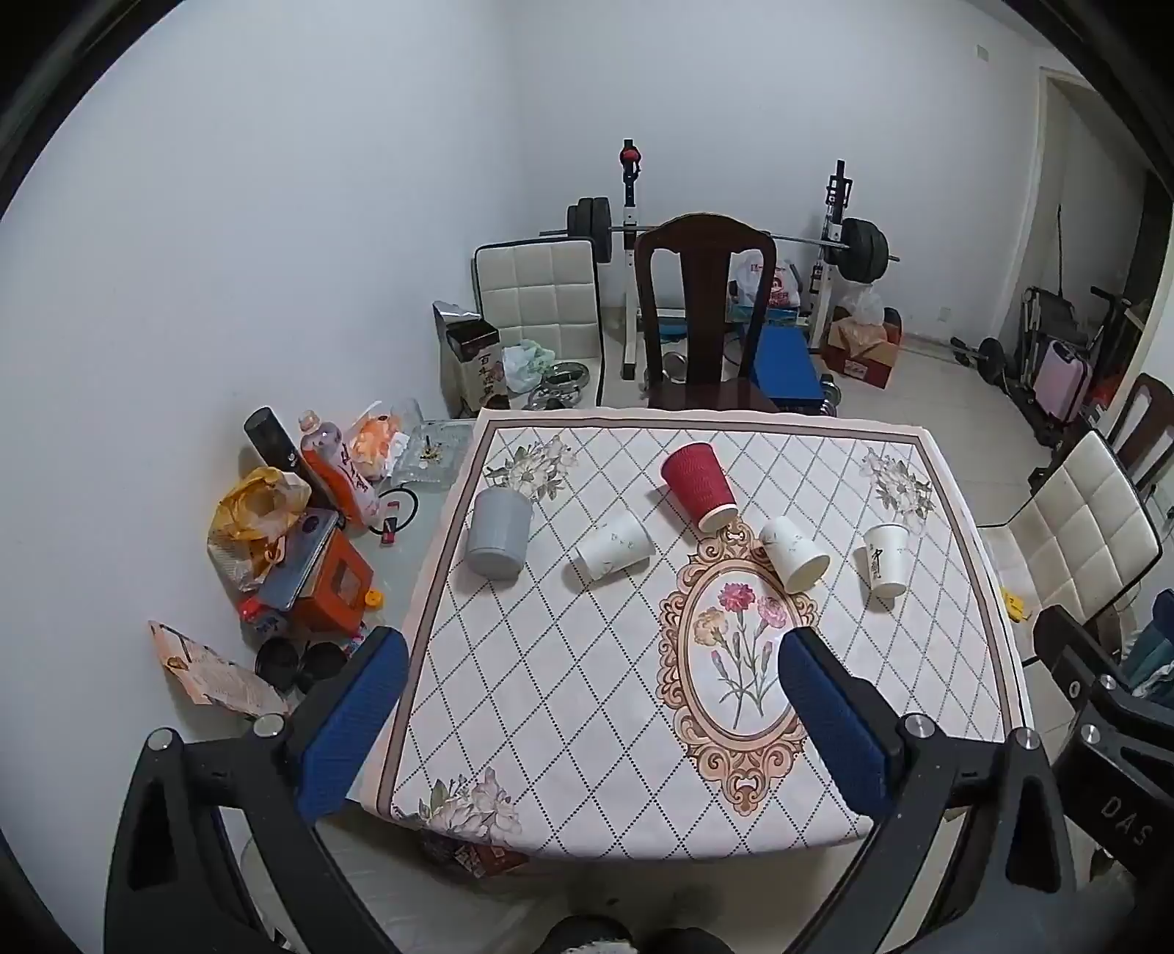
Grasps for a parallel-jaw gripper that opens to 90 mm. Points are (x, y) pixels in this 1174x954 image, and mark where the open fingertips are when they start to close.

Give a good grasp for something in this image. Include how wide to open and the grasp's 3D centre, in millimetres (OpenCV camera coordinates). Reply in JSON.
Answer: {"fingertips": [[588, 532], [615, 581]], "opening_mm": 85, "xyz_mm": [14, 75, 582]}

